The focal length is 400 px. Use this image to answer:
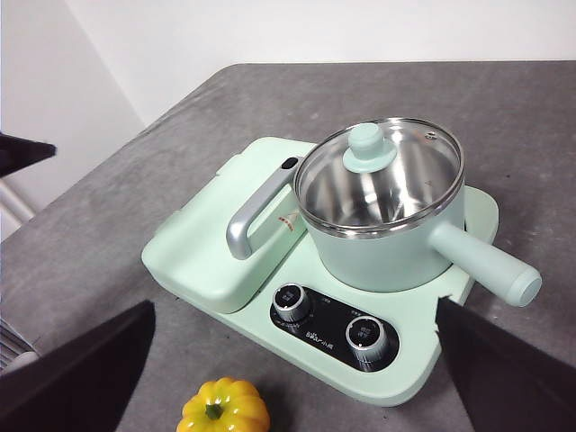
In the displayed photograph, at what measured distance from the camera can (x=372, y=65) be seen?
0.842 meters

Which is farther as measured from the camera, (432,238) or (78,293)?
(78,293)

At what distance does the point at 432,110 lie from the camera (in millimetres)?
662

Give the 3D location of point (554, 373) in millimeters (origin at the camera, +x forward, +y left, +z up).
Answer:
(79, -50, -31)

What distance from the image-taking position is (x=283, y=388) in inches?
16.11

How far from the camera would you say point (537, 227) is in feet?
1.469

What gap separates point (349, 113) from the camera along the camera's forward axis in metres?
0.735

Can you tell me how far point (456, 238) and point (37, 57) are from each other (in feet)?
4.750

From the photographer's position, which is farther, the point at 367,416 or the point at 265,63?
the point at 265,63

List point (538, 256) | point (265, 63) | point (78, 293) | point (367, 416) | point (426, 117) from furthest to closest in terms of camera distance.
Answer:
point (265, 63) → point (426, 117) → point (78, 293) → point (538, 256) → point (367, 416)

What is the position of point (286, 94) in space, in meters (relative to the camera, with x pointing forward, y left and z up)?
(0.868, 0.018, 0.257)

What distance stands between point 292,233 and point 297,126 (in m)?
0.356

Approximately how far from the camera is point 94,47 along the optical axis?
1.426 meters

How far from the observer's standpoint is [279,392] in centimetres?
40.6

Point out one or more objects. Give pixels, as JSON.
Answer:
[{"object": "glass lid", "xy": [382, 170]}]

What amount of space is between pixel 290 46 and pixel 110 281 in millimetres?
654

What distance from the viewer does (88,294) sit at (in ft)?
1.979

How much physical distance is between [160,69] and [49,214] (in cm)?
68.8
